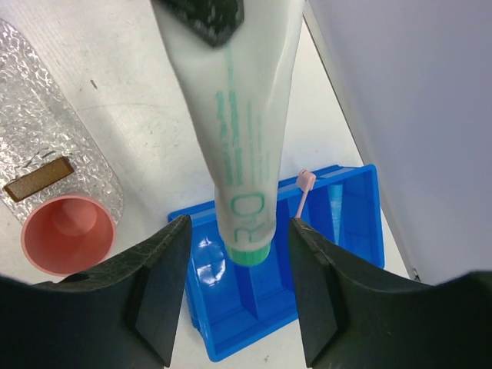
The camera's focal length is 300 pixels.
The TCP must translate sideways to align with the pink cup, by 21.5 cm to the left.
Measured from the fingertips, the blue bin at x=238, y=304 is 39.2 cm away.
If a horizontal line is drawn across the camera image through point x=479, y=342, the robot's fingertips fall above it.
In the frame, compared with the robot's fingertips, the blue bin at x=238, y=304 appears lower.
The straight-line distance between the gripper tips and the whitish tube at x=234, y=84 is 7.4 cm.
